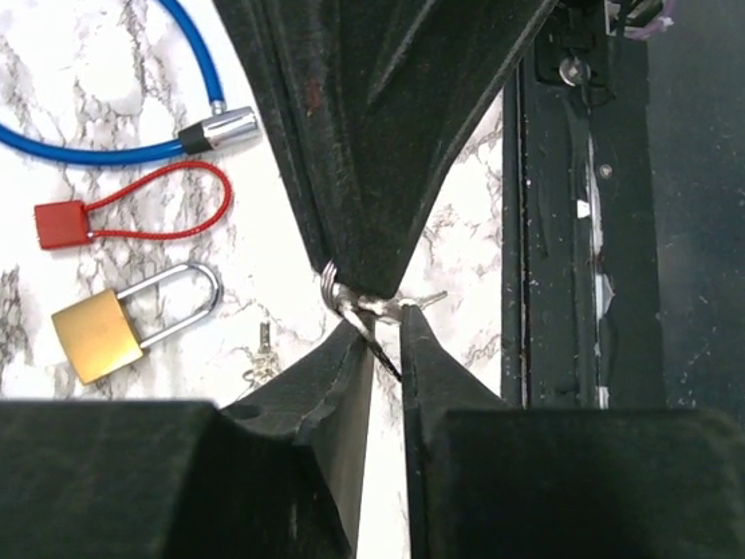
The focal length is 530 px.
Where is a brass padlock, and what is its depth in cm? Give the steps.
Position in the image: (94, 331)
Endpoints: (128, 288), (155, 344)
Apparent size = √((155 − 128)² + (344 − 288)²) = 62 px
Actual size ≈ 4.7 cm
Distance from the camera = focal length × actual size ÷ apparent size = 530 × 4.7 ÷ 62 = 40.2 cm
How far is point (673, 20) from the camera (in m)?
0.519
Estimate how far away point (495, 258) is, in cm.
45.1
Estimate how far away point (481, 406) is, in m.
0.078
